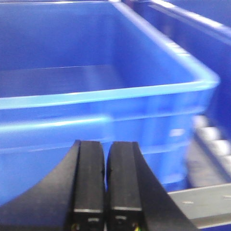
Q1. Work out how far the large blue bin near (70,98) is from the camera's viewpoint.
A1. About 18.9 cm.

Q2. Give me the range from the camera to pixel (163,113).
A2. About 23.5 cm.

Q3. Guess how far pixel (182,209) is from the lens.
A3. About 32.0 cm.

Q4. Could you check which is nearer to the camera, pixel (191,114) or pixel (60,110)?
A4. Pixel (60,110).

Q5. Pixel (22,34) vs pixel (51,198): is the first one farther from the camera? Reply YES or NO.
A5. YES.

